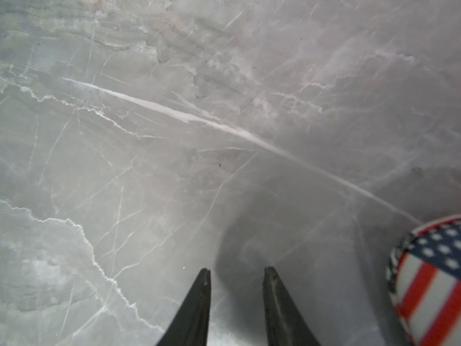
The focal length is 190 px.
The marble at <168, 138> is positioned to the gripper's left.
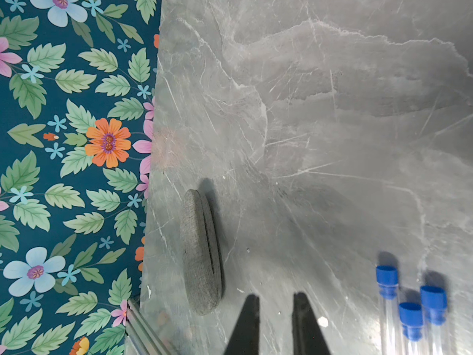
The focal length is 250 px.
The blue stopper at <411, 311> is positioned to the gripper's right.
